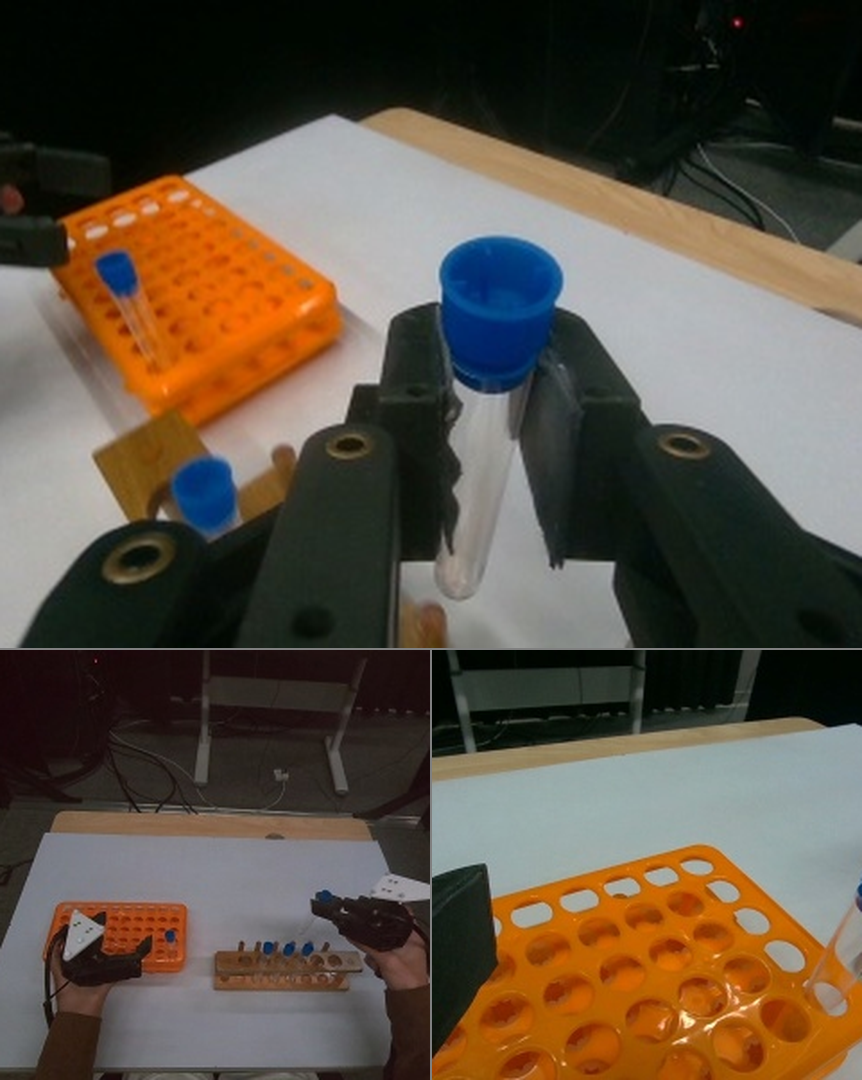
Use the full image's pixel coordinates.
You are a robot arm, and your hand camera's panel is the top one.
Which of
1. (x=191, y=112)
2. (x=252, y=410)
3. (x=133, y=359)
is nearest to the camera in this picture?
(x=133, y=359)

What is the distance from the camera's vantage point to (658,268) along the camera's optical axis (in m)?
0.417

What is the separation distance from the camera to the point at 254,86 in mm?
1175

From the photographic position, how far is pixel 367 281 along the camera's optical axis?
435mm

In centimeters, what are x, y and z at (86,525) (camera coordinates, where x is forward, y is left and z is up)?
(29.7, 17.7, -10.3)

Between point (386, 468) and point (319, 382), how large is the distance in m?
0.308

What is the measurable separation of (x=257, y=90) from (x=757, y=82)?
1.590m

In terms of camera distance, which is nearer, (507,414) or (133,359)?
(507,414)

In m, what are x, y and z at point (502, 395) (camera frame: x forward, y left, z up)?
(0.077, -0.009, -0.009)

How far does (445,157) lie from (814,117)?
53.21 inches

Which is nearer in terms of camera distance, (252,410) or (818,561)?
(818,561)

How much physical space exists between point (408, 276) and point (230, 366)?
159 mm

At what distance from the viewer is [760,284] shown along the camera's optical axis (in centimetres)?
42.5

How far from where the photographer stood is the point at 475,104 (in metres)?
1.674

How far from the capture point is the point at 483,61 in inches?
65.11

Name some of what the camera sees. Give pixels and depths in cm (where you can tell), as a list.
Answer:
- orange rack (206, 289): 37.0 cm
- blue cap (499, 308)

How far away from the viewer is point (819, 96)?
4.816 ft

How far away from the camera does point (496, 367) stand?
72mm
